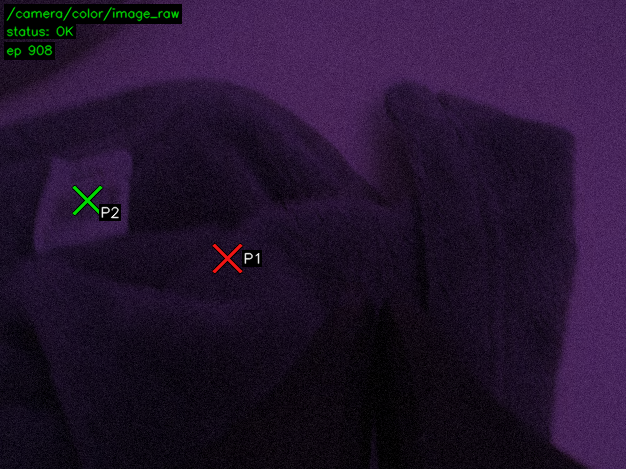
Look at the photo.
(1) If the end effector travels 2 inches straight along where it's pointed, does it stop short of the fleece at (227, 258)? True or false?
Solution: true
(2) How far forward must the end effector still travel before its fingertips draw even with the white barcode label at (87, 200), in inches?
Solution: 4.9
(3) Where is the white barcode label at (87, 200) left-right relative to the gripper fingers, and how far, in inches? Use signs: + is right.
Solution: -3.8
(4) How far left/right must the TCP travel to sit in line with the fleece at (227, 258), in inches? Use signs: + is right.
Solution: -1.7
